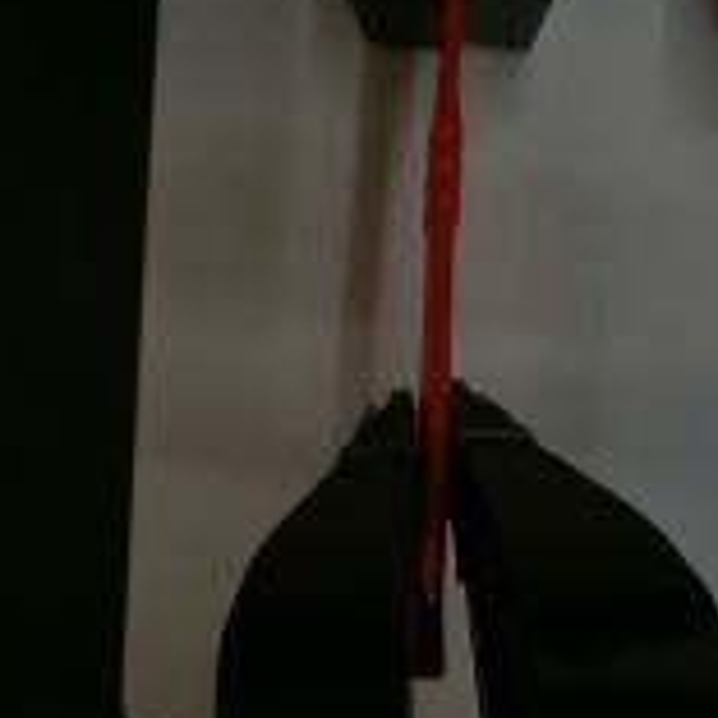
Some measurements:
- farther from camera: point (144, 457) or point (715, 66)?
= point (144, 457)
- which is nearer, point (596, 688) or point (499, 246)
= point (596, 688)
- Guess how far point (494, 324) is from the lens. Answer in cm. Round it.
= 19
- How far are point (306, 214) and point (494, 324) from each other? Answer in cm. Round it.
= 6
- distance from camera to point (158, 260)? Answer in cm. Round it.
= 21
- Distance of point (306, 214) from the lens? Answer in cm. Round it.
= 20
